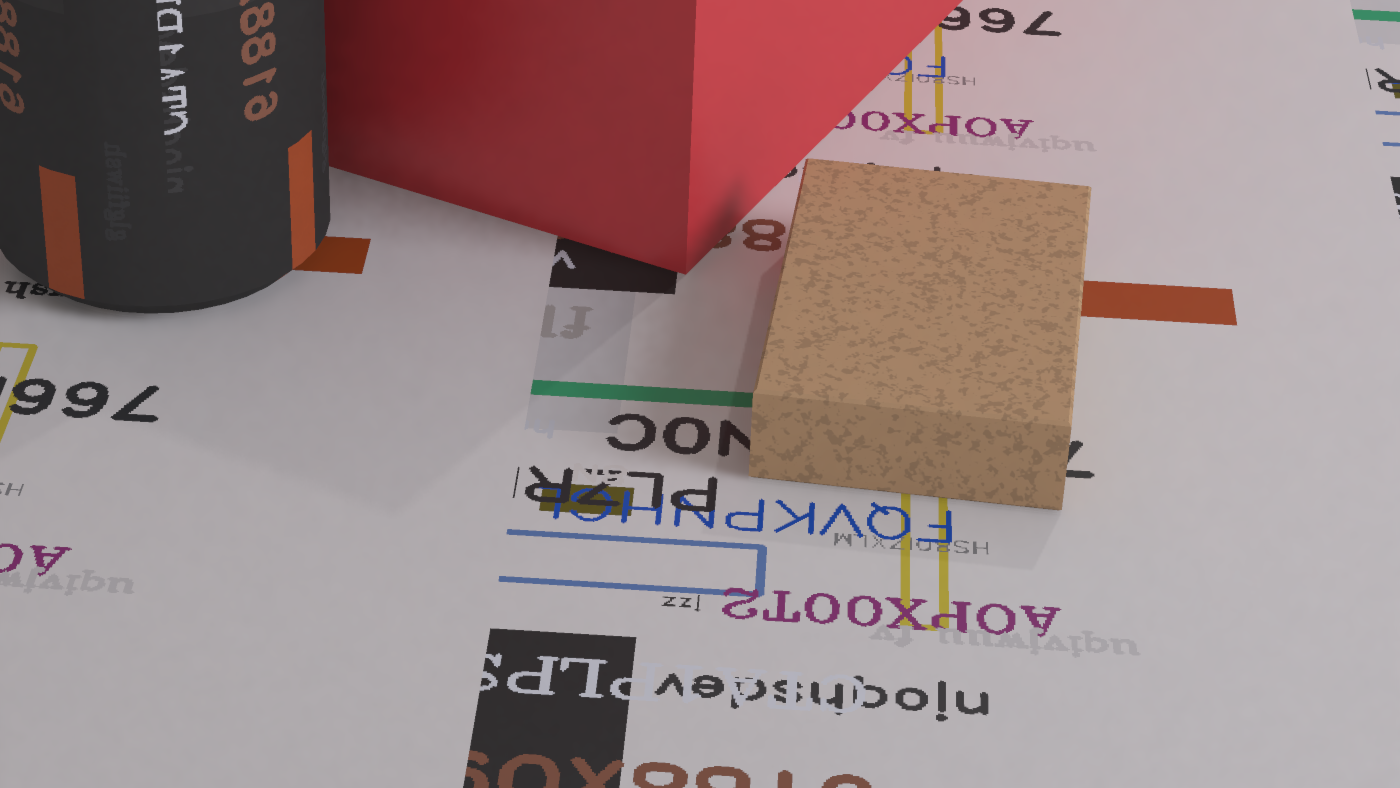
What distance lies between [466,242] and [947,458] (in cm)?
16.4

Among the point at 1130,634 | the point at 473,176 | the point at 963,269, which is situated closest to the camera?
the point at 1130,634

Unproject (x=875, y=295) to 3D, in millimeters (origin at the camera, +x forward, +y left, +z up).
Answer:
(833, -43, 24)

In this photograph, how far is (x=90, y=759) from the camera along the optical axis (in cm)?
71.7

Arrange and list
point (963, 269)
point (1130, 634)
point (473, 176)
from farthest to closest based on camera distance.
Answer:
point (473, 176), point (963, 269), point (1130, 634)

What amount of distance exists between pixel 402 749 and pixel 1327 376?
27.2cm

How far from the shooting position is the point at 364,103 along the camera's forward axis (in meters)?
0.909

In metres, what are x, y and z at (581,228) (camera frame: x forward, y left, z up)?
(0.895, 0.031, 0.044)

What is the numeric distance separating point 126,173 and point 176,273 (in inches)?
1.22

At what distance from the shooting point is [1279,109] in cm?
97.2

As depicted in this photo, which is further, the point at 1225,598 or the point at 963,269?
the point at 963,269

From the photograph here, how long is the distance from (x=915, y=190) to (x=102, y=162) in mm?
208

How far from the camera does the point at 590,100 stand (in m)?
0.872

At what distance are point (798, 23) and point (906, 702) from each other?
0.235 meters

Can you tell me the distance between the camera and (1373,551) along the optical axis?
31.32 inches

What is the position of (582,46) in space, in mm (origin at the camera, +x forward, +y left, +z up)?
(865, 30, 89)

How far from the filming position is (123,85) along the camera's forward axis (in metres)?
0.818

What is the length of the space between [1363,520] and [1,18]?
0.350 m

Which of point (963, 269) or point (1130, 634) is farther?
point (963, 269)

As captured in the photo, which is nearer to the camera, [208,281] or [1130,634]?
[1130,634]

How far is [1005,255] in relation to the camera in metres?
0.851

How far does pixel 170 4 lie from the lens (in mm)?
808

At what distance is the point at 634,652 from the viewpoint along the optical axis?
754 millimetres
